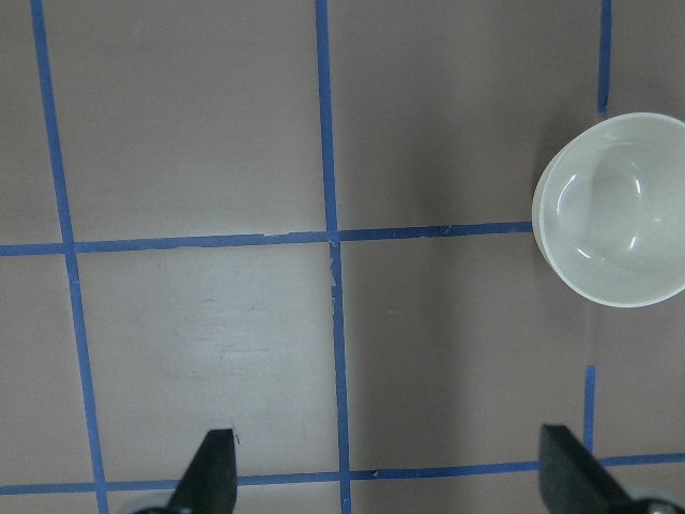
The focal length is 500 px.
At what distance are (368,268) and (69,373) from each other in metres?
0.300

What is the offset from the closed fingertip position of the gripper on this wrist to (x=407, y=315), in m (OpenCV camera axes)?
(0.046, -0.005, 0.305)

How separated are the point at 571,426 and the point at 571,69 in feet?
1.101

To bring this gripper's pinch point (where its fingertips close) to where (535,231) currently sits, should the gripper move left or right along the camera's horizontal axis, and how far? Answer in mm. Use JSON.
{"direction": "right", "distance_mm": 145}

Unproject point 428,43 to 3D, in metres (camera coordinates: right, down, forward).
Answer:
(0.071, -0.185, 0.426)

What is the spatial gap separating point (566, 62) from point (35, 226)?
49.2 cm

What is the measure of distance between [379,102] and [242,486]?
39.0cm

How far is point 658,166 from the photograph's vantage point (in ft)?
1.396

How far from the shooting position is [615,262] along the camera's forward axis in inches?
17.97

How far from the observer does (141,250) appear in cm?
45.1

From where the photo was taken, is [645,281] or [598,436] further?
[598,436]

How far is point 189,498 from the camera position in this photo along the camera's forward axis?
111 millimetres

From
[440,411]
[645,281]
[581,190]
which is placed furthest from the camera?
[440,411]

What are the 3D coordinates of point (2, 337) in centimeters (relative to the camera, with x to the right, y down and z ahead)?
(-32.0, 7.4, 46.2)

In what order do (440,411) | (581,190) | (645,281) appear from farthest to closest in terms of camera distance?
(440,411) → (581,190) → (645,281)

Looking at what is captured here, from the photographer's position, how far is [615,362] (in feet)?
1.565

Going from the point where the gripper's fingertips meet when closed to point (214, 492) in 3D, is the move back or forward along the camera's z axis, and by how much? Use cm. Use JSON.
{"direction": "back", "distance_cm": 3.5}

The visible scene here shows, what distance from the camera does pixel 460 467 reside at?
0.491 meters

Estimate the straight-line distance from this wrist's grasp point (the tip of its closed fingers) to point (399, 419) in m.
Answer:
0.339

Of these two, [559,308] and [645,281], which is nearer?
[645,281]

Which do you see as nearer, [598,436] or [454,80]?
[454,80]

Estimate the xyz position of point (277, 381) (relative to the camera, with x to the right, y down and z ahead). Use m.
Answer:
(-0.065, 0.117, 0.474)

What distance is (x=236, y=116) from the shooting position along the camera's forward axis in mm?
433

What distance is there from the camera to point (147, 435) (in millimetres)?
481

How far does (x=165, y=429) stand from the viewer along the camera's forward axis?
480mm

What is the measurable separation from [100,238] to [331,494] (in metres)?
0.330

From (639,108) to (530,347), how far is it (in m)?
0.236
